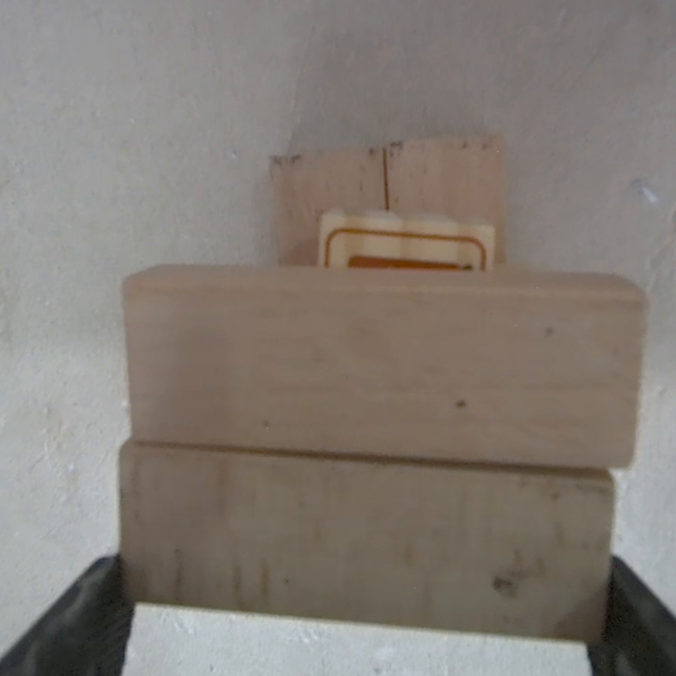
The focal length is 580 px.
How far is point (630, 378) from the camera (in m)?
0.080
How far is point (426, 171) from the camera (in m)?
0.122
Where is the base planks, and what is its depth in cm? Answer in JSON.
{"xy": [399, 176], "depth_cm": 12.2}
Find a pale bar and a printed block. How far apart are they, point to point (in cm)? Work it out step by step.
Pale bar: at (366, 536), depth ≈ 8.7 cm
Printed block: at (405, 243), depth ≈ 9.5 cm
Gap across the image ≈ 4.2 cm
Depth gap = 9.5 - 8.7 = 0.8 cm
Total distance = sqrt(gap across the image^2 + depth gap^2) = sqrt(4.2^2 + 0.8^2) = 4.3 cm
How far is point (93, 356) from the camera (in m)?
0.151
